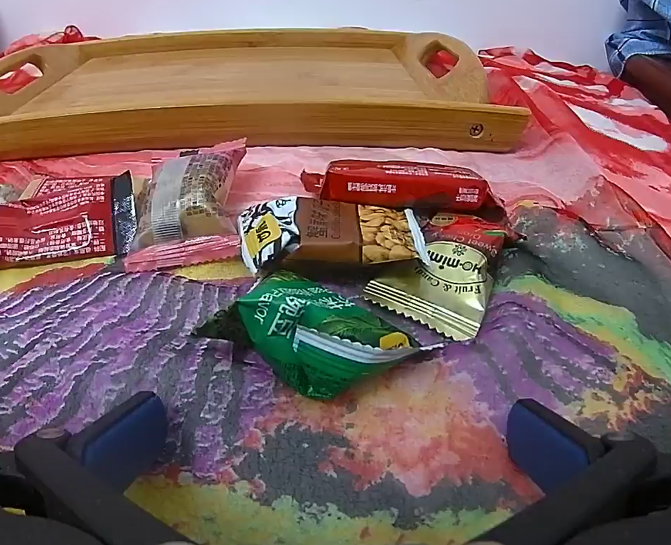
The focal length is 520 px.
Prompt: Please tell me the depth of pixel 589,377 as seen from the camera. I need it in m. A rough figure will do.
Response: Estimated at 0.16 metres.

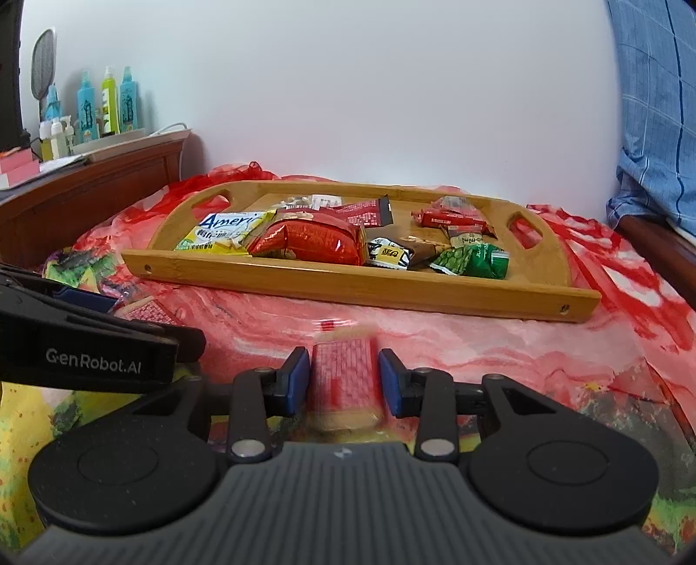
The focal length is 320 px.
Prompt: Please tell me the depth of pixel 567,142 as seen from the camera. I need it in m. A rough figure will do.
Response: Estimated at 0.49 metres.

